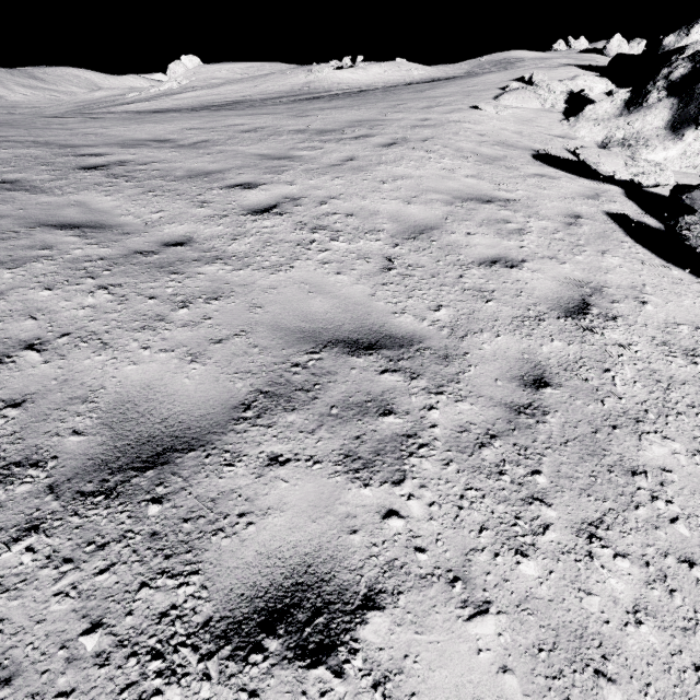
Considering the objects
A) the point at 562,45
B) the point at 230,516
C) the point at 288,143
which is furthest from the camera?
the point at 562,45

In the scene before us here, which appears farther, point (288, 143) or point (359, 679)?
point (288, 143)

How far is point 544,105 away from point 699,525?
13.3 meters

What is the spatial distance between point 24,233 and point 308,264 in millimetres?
3365

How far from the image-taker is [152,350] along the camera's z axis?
2.65 m

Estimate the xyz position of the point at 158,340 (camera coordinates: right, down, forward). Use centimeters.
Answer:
(-151, -7, 275)

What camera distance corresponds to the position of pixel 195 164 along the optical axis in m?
6.77

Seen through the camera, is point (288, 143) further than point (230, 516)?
Yes

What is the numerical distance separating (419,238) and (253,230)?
7.11ft

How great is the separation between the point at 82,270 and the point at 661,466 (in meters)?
5.07

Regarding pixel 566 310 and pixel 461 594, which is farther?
pixel 566 310

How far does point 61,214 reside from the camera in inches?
184

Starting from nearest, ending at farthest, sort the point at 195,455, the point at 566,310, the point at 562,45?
the point at 195,455, the point at 566,310, the point at 562,45

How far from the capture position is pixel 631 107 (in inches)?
372

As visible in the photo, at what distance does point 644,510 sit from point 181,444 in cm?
269

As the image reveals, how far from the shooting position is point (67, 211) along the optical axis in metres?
4.80

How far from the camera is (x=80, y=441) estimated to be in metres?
2.00

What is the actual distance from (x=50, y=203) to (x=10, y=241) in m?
1.48

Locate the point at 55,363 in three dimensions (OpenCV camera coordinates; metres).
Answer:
(-2.07, 0.10, 2.46)

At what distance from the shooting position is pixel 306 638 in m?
1.40

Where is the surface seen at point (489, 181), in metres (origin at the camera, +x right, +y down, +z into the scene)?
(2.54, -3.08, 6.38)

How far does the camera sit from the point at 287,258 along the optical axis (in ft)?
13.3

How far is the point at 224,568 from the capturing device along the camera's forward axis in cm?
156
